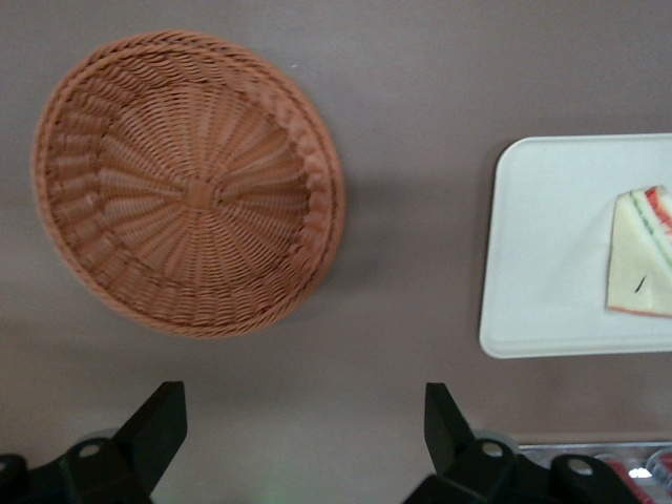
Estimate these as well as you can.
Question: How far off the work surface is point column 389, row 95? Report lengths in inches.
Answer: 0.0 in

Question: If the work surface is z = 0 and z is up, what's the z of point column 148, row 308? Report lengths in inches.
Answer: 1.7 in

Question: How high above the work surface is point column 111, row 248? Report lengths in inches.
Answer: 0.8 in

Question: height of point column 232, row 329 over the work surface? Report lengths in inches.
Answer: 2.2 in

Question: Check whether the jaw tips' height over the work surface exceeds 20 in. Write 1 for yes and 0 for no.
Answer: 0

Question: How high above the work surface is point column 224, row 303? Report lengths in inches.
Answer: 1.1 in

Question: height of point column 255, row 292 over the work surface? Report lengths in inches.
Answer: 1.0 in

